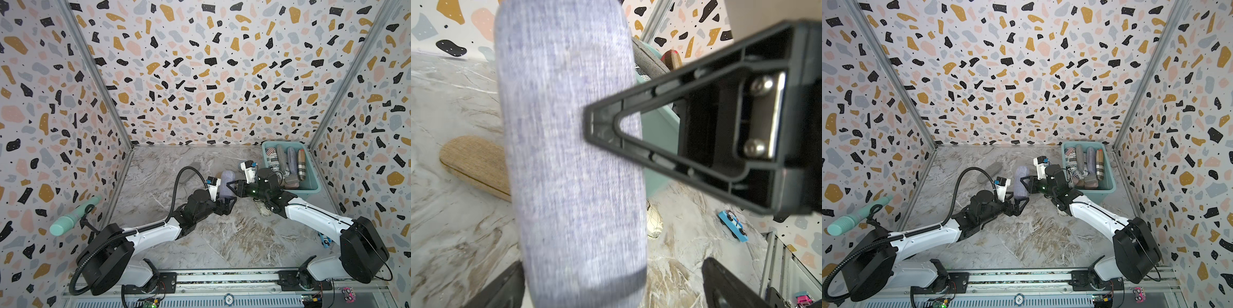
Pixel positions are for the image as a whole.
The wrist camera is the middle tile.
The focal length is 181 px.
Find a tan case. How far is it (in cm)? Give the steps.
Pixel: (475, 163)
Endpoints: (471, 184), (492, 141)
Size in the image = √((492 − 471)² + (184 − 141)²) = 48 px
Actual size ≈ 6.3 cm
Distance from the camera = focal length × actual size ÷ size in the image = 181 × 6.3 ÷ 48 = 23.8 cm
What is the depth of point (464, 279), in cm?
19.0
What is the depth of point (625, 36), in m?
0.08
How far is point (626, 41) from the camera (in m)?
0.08
